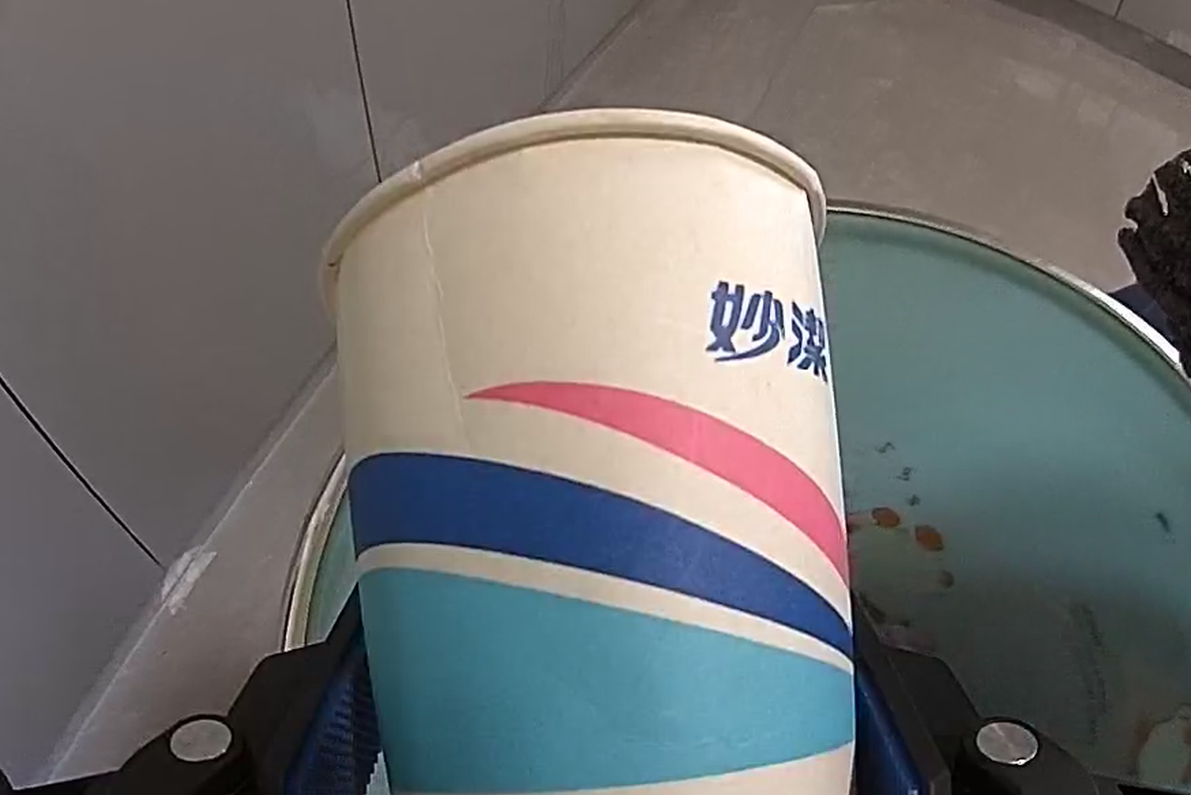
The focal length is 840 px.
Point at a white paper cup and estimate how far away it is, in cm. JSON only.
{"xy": [586, 389], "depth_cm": 7.9}
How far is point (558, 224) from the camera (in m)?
0.084
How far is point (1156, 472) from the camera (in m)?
0.186
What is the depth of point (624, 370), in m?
0.079
